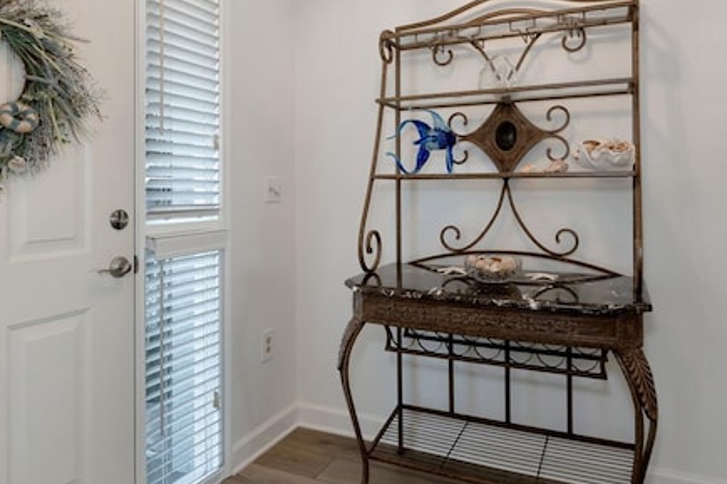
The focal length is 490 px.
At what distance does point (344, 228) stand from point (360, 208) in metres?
0.13

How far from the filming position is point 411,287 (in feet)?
5.66

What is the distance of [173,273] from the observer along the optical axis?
1.85 m

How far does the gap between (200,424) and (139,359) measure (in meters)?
0.44

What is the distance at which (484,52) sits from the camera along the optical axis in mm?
1950

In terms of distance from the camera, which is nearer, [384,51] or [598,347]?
[598,347]

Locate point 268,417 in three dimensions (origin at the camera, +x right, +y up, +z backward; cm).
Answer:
(-43, -81, -236)

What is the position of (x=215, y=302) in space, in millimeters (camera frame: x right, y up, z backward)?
(-601, -239, -2041)

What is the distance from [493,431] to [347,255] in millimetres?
997

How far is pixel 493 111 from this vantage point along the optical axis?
6.53ft

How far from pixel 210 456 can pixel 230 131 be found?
133cm

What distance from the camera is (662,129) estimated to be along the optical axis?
1749 mm

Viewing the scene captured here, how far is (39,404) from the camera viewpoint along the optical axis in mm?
1459

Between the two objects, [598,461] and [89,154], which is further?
[598,461]

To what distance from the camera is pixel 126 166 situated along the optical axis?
1.63 meters

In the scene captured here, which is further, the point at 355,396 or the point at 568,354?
the point at 355,396

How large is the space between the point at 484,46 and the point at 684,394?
1.57 meters

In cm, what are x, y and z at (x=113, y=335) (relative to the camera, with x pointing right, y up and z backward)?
(-81, -30, -164)

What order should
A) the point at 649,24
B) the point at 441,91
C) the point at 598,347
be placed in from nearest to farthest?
the point at 598,347 → the point at 649,24 → the point at 441,91

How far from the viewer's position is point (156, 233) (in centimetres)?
176

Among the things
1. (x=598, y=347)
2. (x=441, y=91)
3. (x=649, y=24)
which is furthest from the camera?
(x=441, y=91)

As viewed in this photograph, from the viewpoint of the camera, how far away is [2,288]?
4.43ft

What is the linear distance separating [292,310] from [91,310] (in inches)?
41.1
